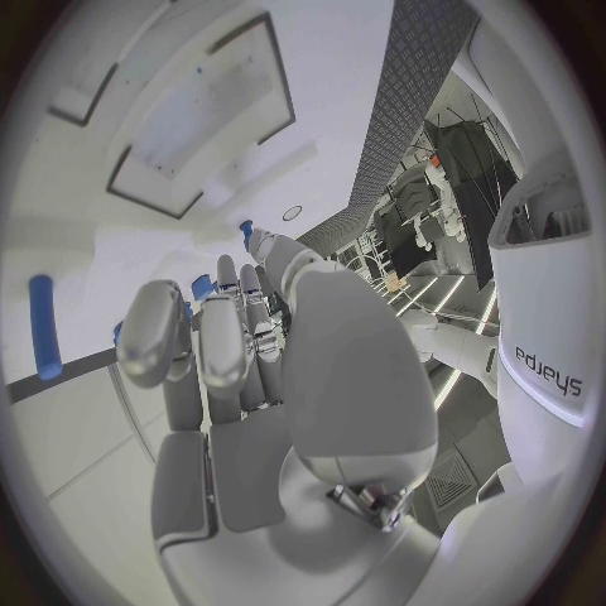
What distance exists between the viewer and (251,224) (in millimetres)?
136

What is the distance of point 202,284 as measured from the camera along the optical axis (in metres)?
0.172

